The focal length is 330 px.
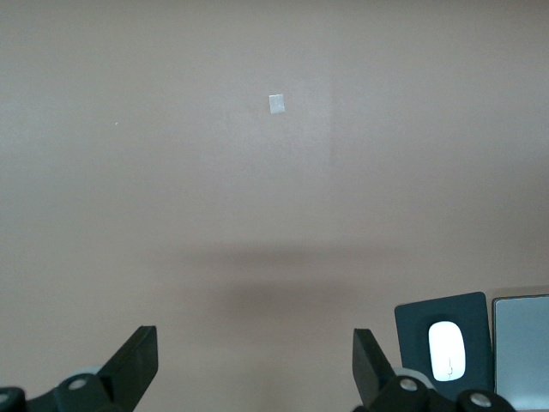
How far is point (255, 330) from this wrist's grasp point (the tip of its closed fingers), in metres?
0.468

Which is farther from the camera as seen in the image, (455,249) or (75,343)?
(75,343)

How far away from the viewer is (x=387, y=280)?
0.585 meters

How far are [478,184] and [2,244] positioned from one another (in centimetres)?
85.3

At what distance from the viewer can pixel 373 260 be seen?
1.911 feet

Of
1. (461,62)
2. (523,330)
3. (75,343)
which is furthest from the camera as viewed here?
(75,343)

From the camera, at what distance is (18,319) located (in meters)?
0.619

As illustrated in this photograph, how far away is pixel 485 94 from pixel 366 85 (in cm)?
19.7

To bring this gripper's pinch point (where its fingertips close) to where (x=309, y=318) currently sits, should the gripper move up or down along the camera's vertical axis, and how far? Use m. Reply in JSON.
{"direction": "down", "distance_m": 0.134}

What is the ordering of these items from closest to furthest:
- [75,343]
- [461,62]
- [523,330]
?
[461,62], [523,330], [75,343]

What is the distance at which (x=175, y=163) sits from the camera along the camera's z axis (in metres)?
0.576

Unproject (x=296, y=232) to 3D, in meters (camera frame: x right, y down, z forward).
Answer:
(0.033, 0.039, 0.582)

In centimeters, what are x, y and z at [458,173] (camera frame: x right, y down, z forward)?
(30.8, -6.1, 56.0)

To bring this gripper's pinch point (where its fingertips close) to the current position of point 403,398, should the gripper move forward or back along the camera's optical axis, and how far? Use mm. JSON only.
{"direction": "back", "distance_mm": 67}

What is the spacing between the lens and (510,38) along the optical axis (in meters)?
0.532

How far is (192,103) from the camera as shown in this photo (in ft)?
1.850

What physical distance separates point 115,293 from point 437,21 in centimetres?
72.3

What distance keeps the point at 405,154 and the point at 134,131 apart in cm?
46.6

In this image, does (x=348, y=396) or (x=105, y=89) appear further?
(x=348, y=396)

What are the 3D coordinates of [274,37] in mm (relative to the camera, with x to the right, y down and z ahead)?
(-5, -285, 546)

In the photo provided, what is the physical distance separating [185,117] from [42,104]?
253mm

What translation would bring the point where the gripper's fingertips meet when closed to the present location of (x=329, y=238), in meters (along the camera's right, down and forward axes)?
(0.102, -0.013, 0.417)

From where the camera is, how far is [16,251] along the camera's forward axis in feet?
1.980

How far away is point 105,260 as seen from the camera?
600mm

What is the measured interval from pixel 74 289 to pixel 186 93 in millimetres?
411

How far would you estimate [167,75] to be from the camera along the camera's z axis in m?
0.560

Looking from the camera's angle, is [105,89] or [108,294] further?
[108,294]
